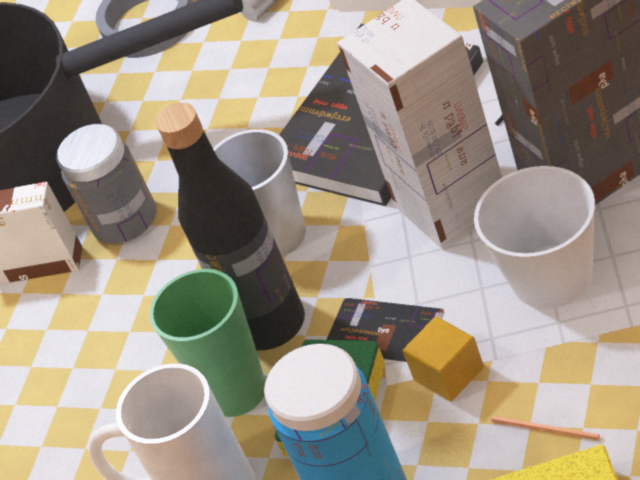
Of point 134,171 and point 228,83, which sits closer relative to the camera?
point 134,171

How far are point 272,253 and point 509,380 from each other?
203mm

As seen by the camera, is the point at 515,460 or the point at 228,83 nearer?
the point at 515,460

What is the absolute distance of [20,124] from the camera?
148.4 centimetres

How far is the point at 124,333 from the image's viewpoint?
1.443 metres

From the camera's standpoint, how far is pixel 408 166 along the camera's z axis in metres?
1.354

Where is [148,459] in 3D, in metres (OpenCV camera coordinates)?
(-0.119, 0.153, 1.226)

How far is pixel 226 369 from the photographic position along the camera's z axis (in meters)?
1.305

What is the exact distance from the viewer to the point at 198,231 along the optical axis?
129.4cm

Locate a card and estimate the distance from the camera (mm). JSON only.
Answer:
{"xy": [382, 324], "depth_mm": 1373}

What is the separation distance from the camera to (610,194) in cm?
139.9

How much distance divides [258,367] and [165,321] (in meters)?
0.081

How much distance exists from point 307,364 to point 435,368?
146 millimetres

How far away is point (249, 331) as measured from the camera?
131.8cm

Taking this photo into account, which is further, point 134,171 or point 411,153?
point 134,171

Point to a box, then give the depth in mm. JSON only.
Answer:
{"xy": [423, 117], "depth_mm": 1316}

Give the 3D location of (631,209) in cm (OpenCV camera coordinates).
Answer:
(24.5, -2.4, 138.4)

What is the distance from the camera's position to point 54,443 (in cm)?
138.4

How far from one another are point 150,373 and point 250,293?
12.5 cm
